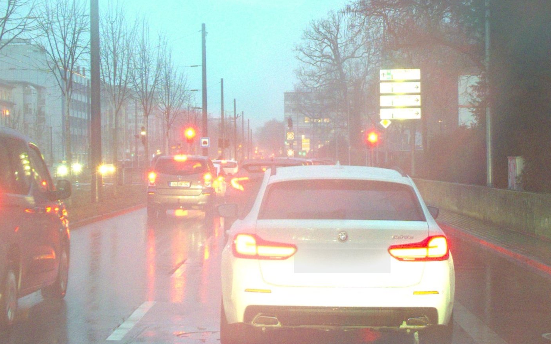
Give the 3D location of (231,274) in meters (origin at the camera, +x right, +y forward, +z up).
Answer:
(-0.32, 9.78, -0.74)

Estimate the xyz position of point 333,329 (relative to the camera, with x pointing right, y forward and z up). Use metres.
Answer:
(0.42, 9.76, -1.13)

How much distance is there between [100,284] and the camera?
10.5m

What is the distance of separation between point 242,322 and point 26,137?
7.70 feet

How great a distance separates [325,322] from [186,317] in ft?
3.34

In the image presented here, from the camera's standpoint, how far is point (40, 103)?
10678mm

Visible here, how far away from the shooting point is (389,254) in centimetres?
978

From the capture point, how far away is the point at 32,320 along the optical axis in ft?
34.6

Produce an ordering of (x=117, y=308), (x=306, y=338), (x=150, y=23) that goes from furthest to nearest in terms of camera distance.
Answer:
(x=150, y=23), (x=117, y=308), (x=306, y=338)

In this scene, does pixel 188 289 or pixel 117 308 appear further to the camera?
pixel 117 308

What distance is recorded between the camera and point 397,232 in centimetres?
980

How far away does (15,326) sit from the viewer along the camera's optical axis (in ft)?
34.5

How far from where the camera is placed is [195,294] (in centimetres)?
989

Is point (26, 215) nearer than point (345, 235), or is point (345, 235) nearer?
point (345, 235)

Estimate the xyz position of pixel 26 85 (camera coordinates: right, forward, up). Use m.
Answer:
(-1.93, 10.52, 0.67)

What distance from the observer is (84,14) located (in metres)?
37.1

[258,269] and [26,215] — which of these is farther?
[26,215]

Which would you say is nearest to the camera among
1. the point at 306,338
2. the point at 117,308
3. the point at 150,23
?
the point at 306,338

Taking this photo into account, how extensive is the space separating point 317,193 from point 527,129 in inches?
885

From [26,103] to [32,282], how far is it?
4.57 ft

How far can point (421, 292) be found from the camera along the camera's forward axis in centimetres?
977

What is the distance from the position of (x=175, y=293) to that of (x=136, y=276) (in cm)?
62

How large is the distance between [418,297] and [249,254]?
1.26m
